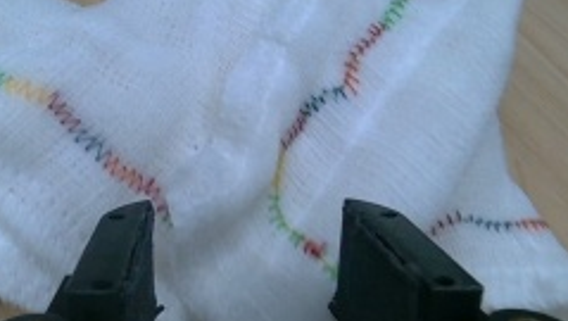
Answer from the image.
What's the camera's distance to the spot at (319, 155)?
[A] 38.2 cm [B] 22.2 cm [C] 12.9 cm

[C] 12.9 cm

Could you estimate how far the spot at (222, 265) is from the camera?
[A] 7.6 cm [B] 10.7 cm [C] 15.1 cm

[B] 10.7 cm

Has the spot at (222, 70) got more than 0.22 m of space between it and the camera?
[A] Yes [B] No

[B] No

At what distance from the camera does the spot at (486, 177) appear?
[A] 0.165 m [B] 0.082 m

[A] 0.165 m

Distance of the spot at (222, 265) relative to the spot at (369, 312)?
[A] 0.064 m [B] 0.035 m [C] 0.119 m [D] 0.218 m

[B] 0.035 m

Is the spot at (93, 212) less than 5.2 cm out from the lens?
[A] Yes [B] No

[B] No

